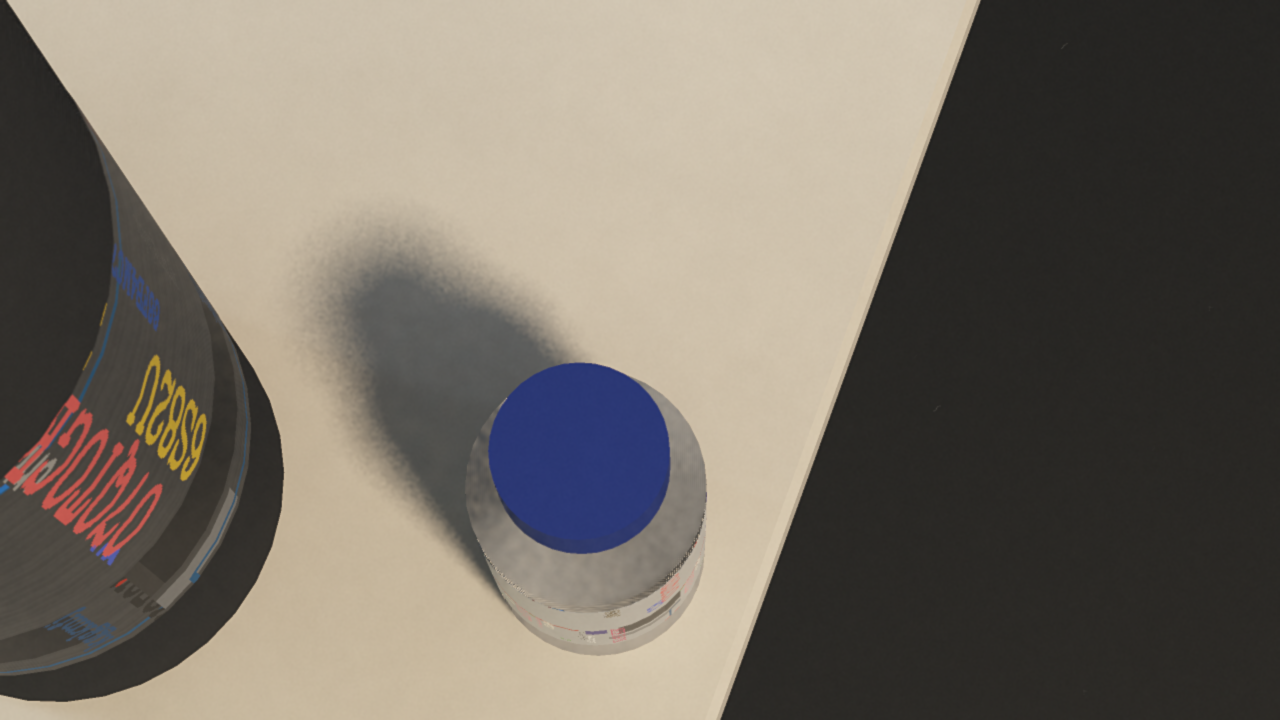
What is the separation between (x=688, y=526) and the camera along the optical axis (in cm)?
43.5

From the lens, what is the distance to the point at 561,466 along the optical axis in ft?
1.356

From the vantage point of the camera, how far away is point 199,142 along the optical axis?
1.724 feet

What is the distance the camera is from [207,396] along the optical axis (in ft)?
1.400

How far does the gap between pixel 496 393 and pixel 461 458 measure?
0.050 ft

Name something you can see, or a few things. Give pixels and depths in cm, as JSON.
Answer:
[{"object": "bottle", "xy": [590, 508], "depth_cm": 41.1}]

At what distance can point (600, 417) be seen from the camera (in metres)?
0.415

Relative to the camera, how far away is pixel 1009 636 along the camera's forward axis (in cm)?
130.1

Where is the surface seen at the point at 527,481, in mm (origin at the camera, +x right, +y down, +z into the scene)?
(-19, 20, 413)

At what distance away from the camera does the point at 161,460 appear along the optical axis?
40.6 cm

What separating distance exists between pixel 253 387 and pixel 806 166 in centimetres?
12.4

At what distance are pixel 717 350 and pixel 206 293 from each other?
0.347 feet

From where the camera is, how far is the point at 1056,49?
1383mm

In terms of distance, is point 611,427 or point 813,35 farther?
point 813,35

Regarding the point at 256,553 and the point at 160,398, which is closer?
the point at 160,398

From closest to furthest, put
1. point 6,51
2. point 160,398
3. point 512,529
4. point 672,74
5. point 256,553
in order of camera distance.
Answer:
point 6,51 < point 160,398 < point 512,529 < point 256,553 < point 672,74

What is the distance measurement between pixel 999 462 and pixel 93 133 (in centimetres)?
99.8

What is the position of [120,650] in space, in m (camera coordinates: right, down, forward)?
(-0.096, 0.054, 0.463)
